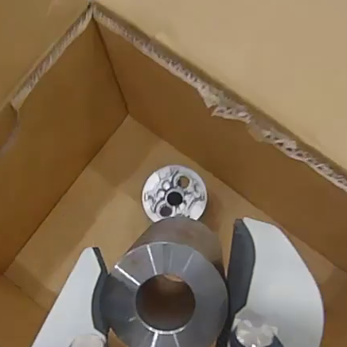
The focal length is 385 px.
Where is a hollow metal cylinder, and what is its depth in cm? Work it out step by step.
Pixel: (166, 303)
Endpoints: (129, 250), (218, 334)
Size in the image = sqrt((218 - 129)^2 + (334 - 250)^2) = 122 px
Actual size ≈ 3.6 cm
Distance = focal length * actual size / size in the image = 385 * 3.6 / 122 = 11.4 cm
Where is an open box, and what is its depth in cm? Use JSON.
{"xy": [288, 51], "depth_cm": 24.4}
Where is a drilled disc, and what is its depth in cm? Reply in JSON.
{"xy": [174, 198], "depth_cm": 35.6}
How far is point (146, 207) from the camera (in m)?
0.36
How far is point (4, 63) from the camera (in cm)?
24.9
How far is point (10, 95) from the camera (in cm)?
26.7
